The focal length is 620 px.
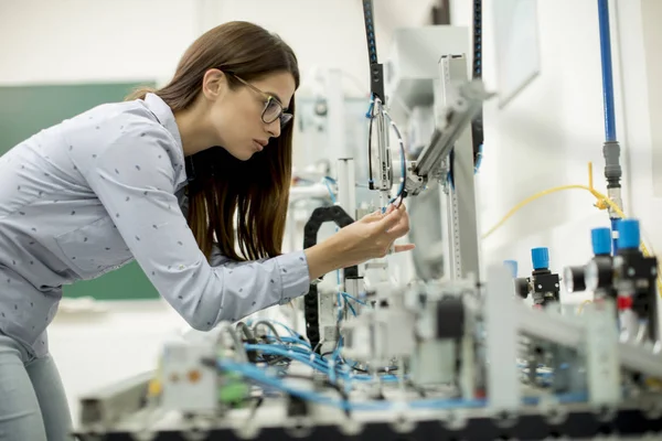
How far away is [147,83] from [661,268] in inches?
116

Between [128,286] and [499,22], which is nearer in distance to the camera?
[499,22]

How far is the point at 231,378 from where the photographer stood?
0.66 meters

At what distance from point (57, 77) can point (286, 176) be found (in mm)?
2527

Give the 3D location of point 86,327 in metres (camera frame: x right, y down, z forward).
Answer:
(-1.33, 0.59, 3.37)

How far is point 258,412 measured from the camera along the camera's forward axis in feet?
2.23

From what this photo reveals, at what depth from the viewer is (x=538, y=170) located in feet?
7.16

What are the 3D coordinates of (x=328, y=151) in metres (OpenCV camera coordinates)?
(-0.01, -0.31, 2.77)

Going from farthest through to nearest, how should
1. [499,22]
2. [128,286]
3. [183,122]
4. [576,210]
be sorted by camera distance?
1. [128,286]
2. [499,22]
3. [576,210]
4. [183,122]

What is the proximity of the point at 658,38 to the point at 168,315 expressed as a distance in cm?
276

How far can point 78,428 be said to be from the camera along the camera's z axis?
0.63 m

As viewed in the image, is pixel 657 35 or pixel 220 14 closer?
pixel 657 35

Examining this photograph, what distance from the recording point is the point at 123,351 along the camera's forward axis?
331 centimetres

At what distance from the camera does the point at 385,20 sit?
3.68 metres

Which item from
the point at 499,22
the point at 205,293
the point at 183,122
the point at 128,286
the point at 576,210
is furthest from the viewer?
the point at 128,286

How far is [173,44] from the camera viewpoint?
140 inches

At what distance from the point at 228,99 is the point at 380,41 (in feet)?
8.32

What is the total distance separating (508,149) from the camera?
2.57m

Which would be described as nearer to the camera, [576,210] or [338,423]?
[338,423]

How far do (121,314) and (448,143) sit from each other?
9.34 ft

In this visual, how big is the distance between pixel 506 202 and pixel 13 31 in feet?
9.55

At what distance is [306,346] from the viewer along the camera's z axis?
4.12 feet

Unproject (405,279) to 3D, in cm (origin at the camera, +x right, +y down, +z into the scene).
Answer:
(30, 24, 252)
